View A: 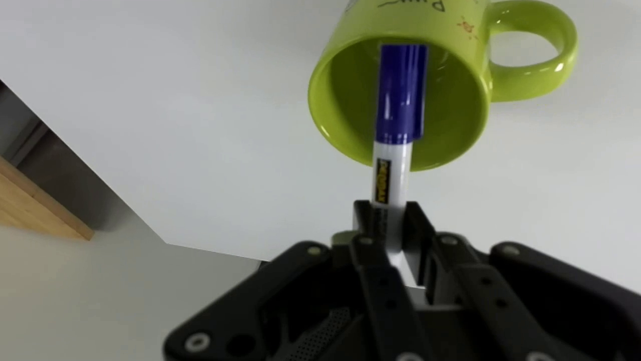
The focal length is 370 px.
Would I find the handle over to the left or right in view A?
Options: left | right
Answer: right
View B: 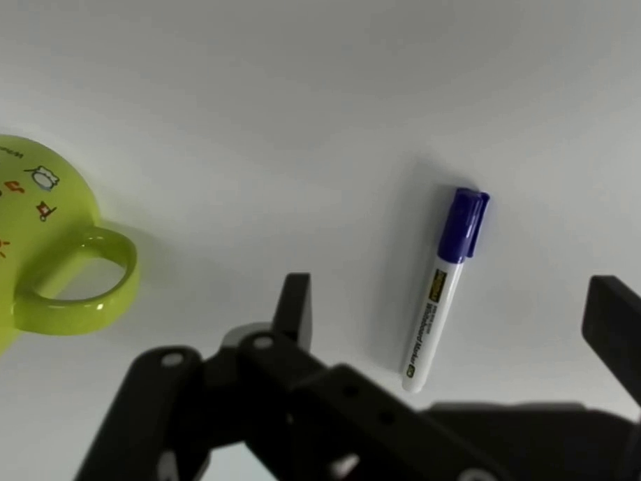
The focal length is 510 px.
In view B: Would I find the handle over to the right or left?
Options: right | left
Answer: left
